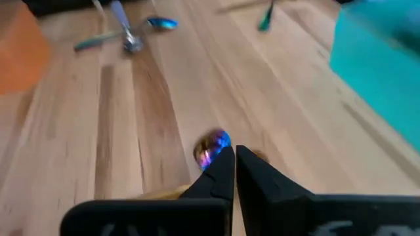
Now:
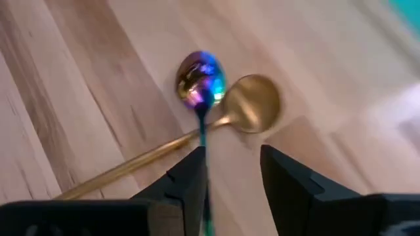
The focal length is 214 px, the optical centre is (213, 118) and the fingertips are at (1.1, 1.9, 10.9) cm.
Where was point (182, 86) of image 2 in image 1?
[200, 150]
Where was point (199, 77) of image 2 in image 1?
[214, 145]
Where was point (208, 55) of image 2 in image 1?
[223, 131]
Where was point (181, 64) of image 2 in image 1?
[203, 135]
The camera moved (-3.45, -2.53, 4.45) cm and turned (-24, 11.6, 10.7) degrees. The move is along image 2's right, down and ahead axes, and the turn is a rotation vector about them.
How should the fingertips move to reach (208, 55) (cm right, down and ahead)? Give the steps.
Match in image 1: (223, 131)
Lens distortion: small
With the camera's turn undone = (223, 131) rotated by (24, -11.6, -10.7) degrees = (172, 40)
Shift in x = 172 - 208 = -36 px
Pixels from centre = 172 - 213 = -41 px
Depth = (focal length * move right - pixels from centre * move ahead) / shift = (214 * (-3.45) - (-41) * 4.45) / (-36) = (-738.3 - (-182.45)) / (-36) = -555.85 / (-36) = 15.4 cm
Right of the camera = (x - centre x) * depth / focal length = (208 - 213) * 15.4 / 214 = -0.4 cm
Down from the camera = (y - centre y) * depth / focal length = (55 - 118) * 15.4 / 214 = -4.5 cm
Offset = (right, down, depth) - fingertips = (-0.4, -4.5, 15.4) - (1.1, 1.9, 10.9) = (-1.5, -6.4, 4.5) cm
If I closed now, would that point be between the fingertips? no
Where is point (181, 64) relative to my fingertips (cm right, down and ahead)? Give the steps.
Match in image 1: (203, 135)
Lens distortion: small
With the camera's turn undone = (203, 135) rotated by (24, -11.6, -10.7) degrees = (151, 48)
Shift in x = 151 - 181 = -30 px
Pixels from centre = 151 - 213 = -62 px
Depth = (focal length * move right - pixels from centre * move ahead) / shift = (214 * (-3.45) - (-62) * 4.45) / (-30) = (-738.3 - (-275.9)) / (-30) = -462.4 / (-30) = 15.4 cm
Right of the camera = (x - centre x) * depth / focal length = (181 - 213) * 15.4 / 214 = -2.3 cm
Down from the camera = (y - centre y) * depth / focal length = (64 - 118) * 15.4 / 214 = -3.9 cm
Offset = (right, down, depth) - fingertips = (-2.3, -3.9, 15.4) - (1.1, 1.9, 10.9) = (-3.4, -5.8, 4.5) cm
If I closed now, would that point be between the fingertips? no
